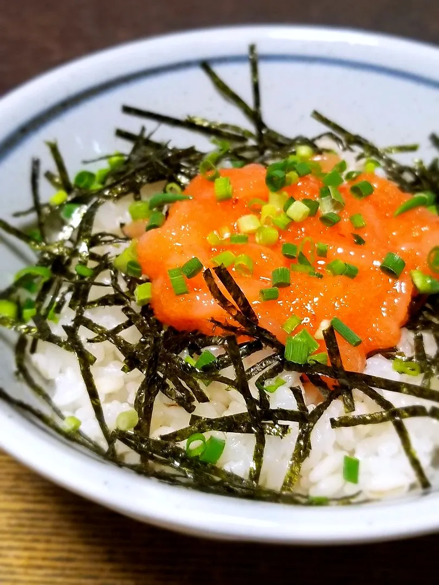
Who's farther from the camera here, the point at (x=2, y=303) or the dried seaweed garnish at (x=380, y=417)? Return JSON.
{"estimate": "point at (x=2, y=303)"}
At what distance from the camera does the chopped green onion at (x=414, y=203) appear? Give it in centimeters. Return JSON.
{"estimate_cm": 26.4}
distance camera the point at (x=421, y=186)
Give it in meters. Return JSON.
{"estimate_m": 0.295}
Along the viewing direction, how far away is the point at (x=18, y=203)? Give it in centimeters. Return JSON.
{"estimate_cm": 28.1}
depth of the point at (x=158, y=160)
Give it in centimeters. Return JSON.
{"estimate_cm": 28.4}
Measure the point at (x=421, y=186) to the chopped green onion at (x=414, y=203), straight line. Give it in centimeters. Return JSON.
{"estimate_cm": 3.4}
